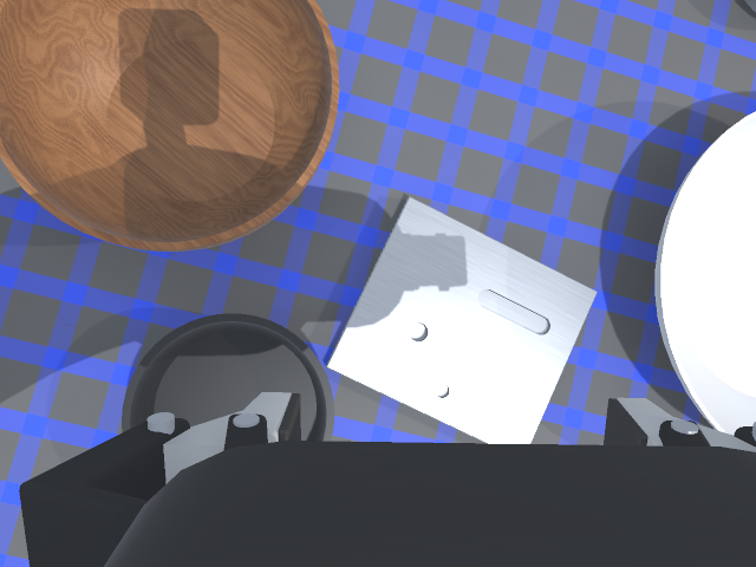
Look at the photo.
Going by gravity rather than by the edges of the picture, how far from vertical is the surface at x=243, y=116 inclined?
Approximately 90°.
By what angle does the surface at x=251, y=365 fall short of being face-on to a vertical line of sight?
Approximately 0°.
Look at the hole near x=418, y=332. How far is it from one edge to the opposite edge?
Approximately 0.9 centimeters.
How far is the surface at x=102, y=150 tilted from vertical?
Approximately 49°.
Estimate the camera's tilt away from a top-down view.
Approximately 7°.
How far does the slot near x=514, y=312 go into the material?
Approximately 0.3 centimeters.
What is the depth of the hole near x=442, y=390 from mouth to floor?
Approximately 0.3 centimeters.
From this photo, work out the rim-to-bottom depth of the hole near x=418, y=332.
Approximately 0.5 centimeters.
